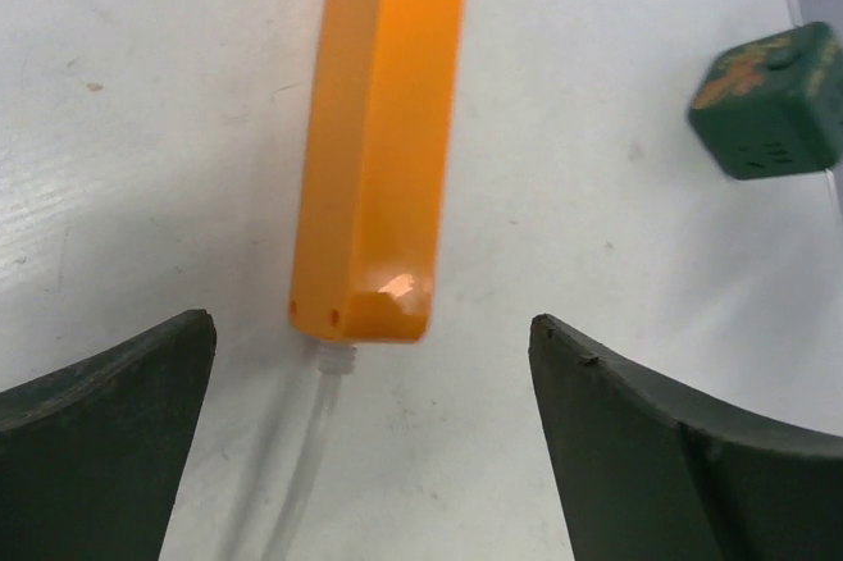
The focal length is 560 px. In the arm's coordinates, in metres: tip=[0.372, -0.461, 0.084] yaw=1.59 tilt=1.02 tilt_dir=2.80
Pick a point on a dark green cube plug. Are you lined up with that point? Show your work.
Dark green cube plug: pixel (774, 109)
Where the gripper would land, going straight down: (340, 319)
Gap right in the image ~ 0.228 m
Gap up in the image ~ 0.097 m
Image right, in the arm's axes = (cos(yaw), sin(yaw)) = (cos(1.59), sin(1.59)) = (-0.019, 1.000)
Image up, in the arm's axes = (-sin(yaw), cos(yaw)) = (-1.000, -0.019)
Move = gap right * image right + gap up * image up = 0.228 * (-0.019, 1.000) + 0.097 * (-1.000, -0.019) = (-0.101, 0.226) m
New position = tip + move = (0.372, -0.461) + (-0.101, 0.226) = (0.271, -0.235) m
Length of the move = sqrt((-0.101)**2 + 0.226**2) = 0.248 m
Lined up (within 0.02 m)? 0.248 >= 0.02, so no
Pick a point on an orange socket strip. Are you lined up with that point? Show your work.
Orange socket strip: pixel (390, 32)
Where the gripper would land, going straight down: (340, 319)
Gap right in the image ~ 0.011 m
Gap up in the image ~ 0.086 m
Image right, in the arm's axes = (cos(yaw), sin(yaw)) = (cos(1.59), sin(1.59)) = (-0.019, 1.000)
Image up, in the arm's axes = (-sin(yaw), cos(yaw)) = (-1.000, -0.019)
Move = gap right * image right + gap up * image up = 0.011 * (-0.019, 1.000) + 0.086 * (-1.000, -0.019) = (-0.086, 0.009) m
New position = tip + move = (0.372, -0.461) + (-0.086, 0.009) = (0.286, -0.452) m
Length of the move = sqrt((-0.086)**2 + 0.009**2) = 0.086 m
Lined up (within 0.02 m)? 0.086 >= 0.02, so no
